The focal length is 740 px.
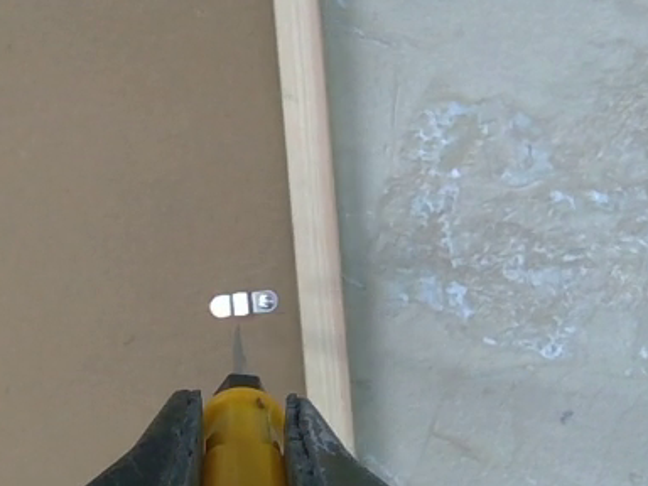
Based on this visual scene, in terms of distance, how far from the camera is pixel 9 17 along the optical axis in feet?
0.876

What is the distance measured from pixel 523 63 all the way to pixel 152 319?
0.157 meters

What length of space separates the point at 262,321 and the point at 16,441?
106 millimetres

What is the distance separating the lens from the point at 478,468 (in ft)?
0.849

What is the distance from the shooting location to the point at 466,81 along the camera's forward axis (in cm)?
26.1

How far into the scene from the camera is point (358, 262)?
0.264 meters

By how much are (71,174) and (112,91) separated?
3.3cm

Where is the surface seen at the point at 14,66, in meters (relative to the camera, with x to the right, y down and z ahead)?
(-0.115, -0.065, 0.266)

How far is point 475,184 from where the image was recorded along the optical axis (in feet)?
0.853

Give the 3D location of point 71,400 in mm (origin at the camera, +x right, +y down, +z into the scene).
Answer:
(-94, 59, 263)

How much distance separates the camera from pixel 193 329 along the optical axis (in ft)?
0.852

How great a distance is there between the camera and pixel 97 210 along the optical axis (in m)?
0.263

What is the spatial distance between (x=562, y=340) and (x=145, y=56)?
176mm

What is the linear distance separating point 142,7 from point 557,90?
0.483ft

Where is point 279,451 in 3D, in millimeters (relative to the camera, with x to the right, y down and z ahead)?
(-7, 34, 117)

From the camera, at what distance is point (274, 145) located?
0.258 m

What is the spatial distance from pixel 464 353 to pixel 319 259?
2.38 inches

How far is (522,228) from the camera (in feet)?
0.848
